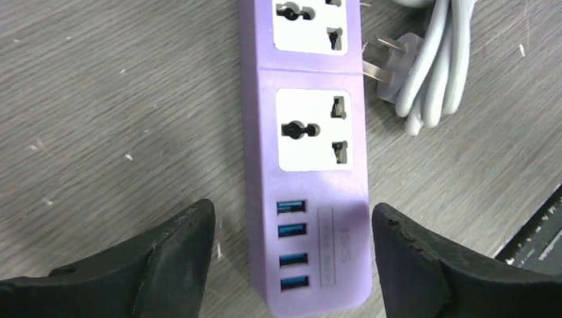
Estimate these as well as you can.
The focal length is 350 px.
Q: Please verify whether the lens is less than 80 mm from the point at (138, 54).
A: no
Q: Please verify whether the lens is less than 270 mm from the point at (32, 5).
A: yes
Q: Please verify whether the lens is less than 420 mm from the point at (373, 76).
A: yes
